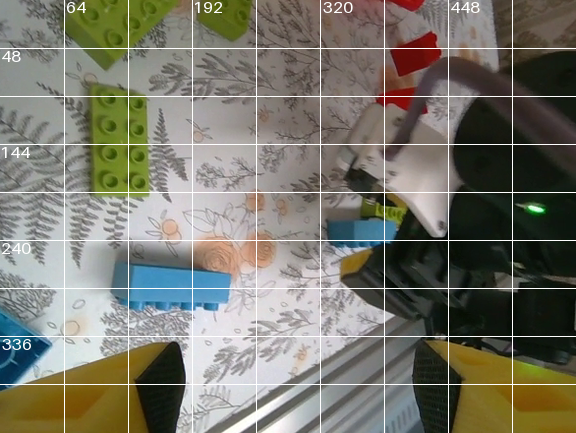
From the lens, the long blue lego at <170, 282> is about 22.0 cm away.
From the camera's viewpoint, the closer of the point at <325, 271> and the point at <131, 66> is the point at <131, 66>.
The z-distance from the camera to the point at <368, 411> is 38.2 cm.
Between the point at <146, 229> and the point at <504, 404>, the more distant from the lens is the point at <146, 229>.
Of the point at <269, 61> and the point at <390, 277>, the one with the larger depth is the point at <269, 61>.
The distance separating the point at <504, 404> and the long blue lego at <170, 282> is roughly 19.0 cm.
